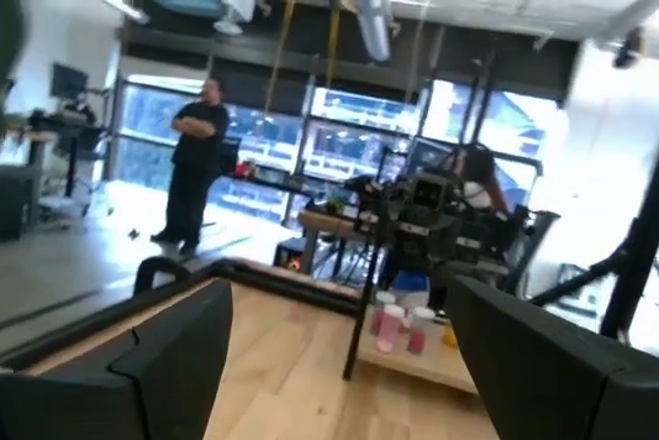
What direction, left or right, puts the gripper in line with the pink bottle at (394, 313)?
right

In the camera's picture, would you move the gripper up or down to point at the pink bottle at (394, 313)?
down

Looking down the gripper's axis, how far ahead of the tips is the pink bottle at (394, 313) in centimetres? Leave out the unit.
36.0

